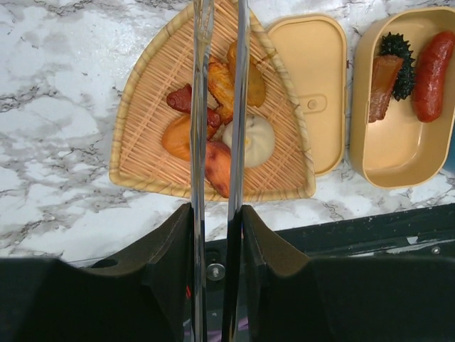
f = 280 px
position of the food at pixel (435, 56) wrt camera, x forward, y left, z up, units inches? [11.6, -8.6, 4.9]
